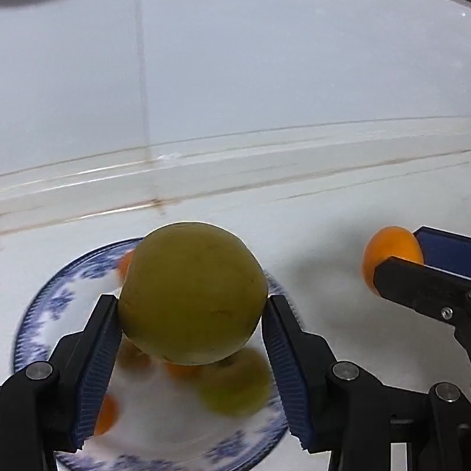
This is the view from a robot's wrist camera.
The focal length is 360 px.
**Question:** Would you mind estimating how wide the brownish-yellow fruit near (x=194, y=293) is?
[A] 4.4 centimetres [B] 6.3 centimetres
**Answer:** A

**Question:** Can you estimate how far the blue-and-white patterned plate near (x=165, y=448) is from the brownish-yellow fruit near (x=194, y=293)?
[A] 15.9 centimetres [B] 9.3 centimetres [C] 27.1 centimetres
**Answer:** A

